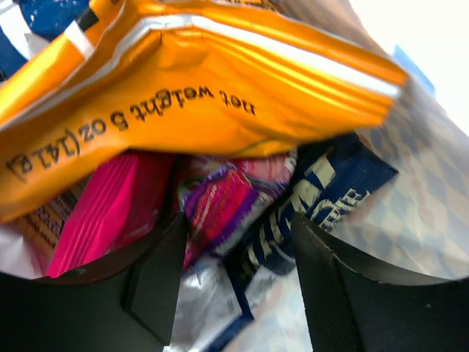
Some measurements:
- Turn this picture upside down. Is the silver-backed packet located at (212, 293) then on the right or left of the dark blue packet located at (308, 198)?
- right
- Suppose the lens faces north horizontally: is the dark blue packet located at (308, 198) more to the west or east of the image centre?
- east
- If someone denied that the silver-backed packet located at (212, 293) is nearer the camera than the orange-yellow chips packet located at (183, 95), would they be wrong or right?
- right
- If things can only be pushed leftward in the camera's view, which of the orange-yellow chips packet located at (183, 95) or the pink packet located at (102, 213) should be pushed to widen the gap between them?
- the pink packet
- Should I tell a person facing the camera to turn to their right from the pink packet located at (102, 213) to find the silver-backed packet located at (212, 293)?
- no
